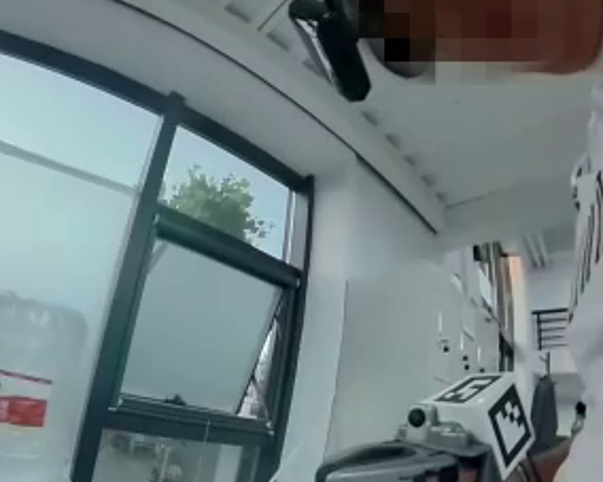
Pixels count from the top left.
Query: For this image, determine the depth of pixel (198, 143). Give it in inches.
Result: 67.9 inches.
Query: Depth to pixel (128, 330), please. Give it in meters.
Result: 1.036 meters.
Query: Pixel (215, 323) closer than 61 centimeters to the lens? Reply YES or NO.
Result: NO.
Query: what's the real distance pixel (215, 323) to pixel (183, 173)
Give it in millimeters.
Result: 781 millimeters.
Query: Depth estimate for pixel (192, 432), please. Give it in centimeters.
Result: 108.5 centimeters.
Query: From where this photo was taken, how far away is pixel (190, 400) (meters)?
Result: 1.302 meters.
